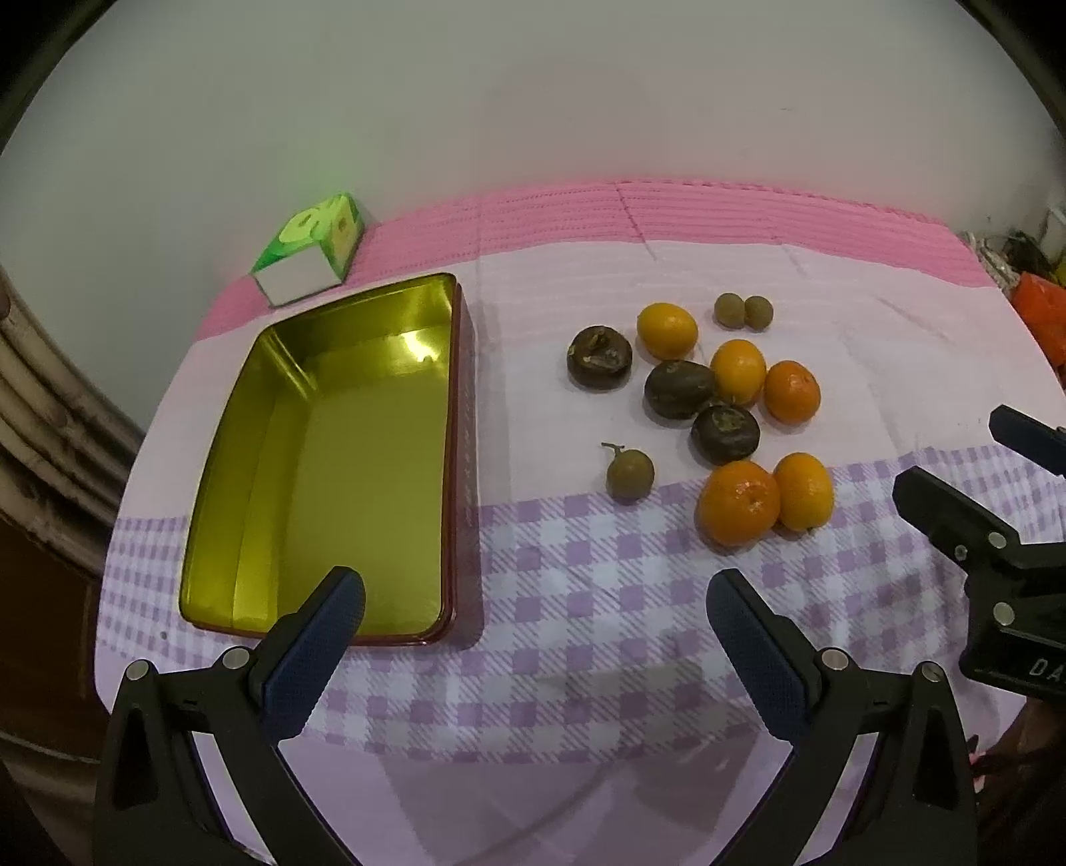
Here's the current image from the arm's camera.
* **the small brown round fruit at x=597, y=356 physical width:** 1.6 inches
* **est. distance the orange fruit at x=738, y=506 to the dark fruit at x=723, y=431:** 1.9 inches
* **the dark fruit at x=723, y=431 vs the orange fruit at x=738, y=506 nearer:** the orange fruit
